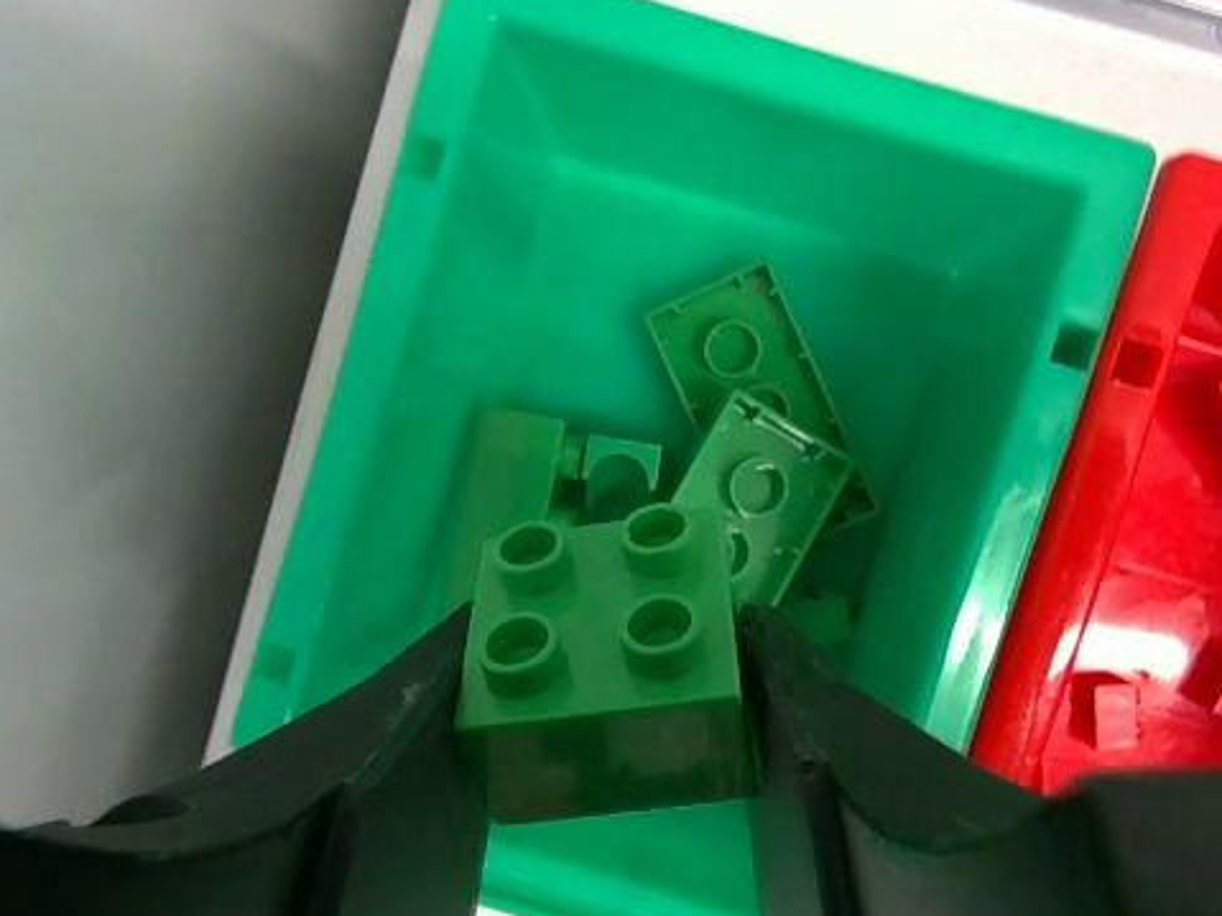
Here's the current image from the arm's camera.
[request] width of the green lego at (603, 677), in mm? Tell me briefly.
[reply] Around 33 millimeters across.
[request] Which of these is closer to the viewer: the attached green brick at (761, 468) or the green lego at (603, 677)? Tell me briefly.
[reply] The green lego, I think.
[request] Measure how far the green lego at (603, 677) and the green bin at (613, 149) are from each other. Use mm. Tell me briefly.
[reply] approx 136 millimeters
